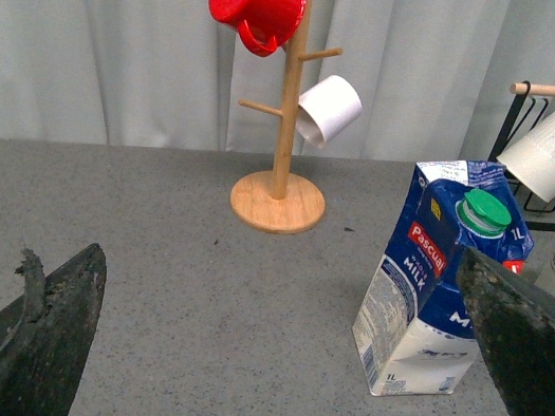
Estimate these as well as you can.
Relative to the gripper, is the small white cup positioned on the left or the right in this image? right
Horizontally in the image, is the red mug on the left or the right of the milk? left
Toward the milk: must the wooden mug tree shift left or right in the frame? right
